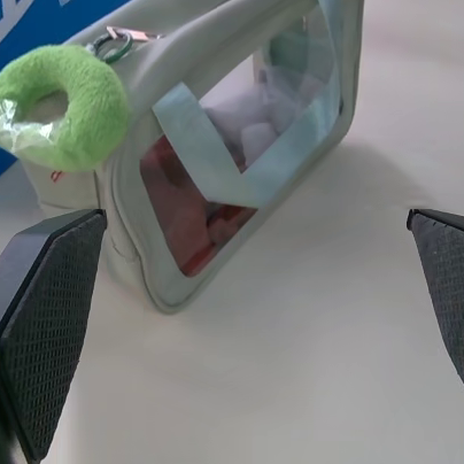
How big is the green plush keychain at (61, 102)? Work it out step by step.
True size ≈ 5.2 cm
Endpoints: (22, 158), (94, 57)
Apparent size = √((94 - 22)² + (158 - 57)²) = 124 px
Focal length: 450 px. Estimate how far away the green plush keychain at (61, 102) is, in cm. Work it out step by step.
Depth = focal length · true size / apparent size = 450 · 5.2 / 124 = 18.9 cm
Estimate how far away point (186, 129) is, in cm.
21.7
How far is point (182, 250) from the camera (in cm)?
26.3
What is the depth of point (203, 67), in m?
0.22
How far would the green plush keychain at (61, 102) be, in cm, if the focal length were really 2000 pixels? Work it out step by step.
Depth = focal length · true size / apparent size = 2000 · 5.2 / 124 = 83.9 cm
